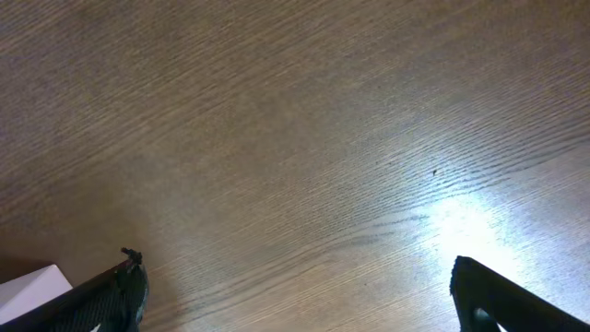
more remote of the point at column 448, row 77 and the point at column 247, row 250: The point at column 247, row 250
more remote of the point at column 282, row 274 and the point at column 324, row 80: The point at column 282, row 274
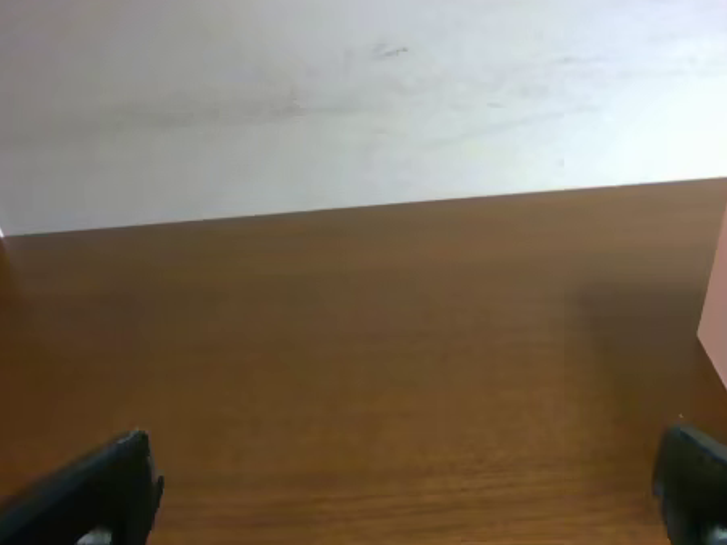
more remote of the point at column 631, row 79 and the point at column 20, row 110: The point at column 20, row 110
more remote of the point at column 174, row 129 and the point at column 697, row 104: The point at column 174, row 129
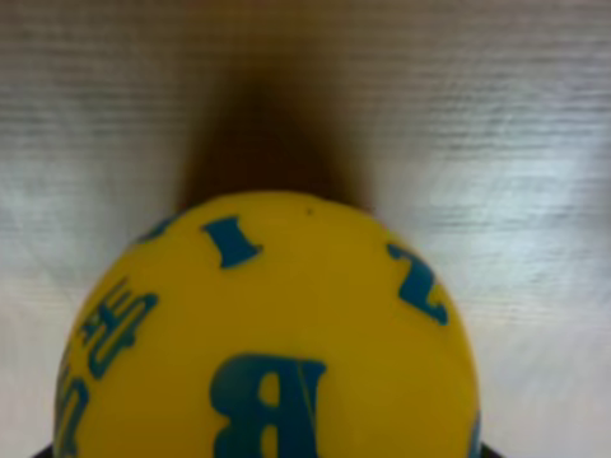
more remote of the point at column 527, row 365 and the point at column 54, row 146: The point at column 527, row 365
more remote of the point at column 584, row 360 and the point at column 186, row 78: The point at column 584, row 360
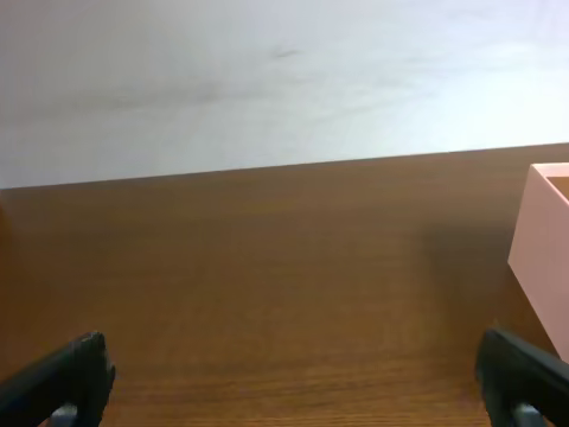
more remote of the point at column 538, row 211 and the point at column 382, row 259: The point at column 382, row 259
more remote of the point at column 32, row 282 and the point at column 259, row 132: The point at column 259, row 132
